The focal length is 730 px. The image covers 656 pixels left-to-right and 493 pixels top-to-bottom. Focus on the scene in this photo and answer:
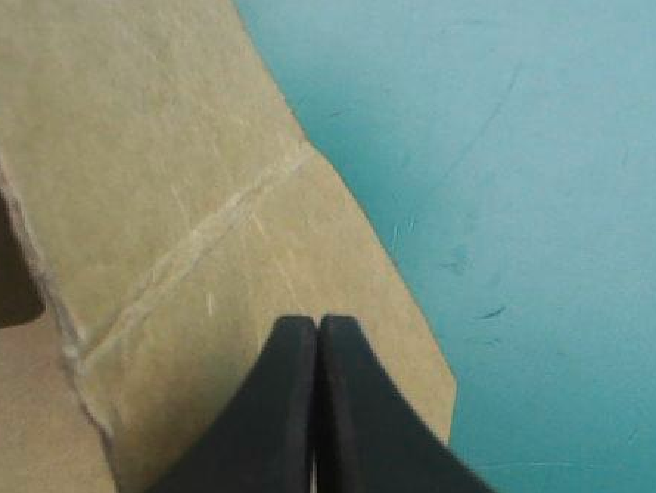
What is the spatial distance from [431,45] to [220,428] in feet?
0.628

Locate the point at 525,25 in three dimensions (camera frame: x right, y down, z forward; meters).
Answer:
(0.068, -0.075, 0.246)

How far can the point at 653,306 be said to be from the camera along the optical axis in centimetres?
26.6

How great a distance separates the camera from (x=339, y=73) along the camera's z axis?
9.84 inches

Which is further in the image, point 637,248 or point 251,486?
point 637,248

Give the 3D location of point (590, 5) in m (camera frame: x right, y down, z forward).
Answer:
(0.089, -0.082, 0.245)

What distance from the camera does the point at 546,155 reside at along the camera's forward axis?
0.837ft

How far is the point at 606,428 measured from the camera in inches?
10.84

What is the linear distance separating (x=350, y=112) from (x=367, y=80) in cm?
1.3

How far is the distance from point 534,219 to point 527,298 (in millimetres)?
29

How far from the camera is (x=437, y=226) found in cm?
26.1

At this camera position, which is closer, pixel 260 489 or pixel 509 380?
pixel 260 489

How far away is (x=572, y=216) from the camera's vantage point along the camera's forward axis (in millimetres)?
259

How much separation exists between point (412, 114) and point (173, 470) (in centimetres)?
19.4

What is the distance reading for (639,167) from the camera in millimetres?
256

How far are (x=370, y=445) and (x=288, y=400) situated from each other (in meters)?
0.013

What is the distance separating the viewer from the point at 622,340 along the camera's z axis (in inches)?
10.57

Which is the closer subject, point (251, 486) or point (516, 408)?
point (251, 486)

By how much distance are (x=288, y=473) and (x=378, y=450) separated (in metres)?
0.011

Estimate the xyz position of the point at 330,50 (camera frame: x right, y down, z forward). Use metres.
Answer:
(0.001, -0.068, 0.249)

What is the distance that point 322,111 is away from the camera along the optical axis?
253 mm
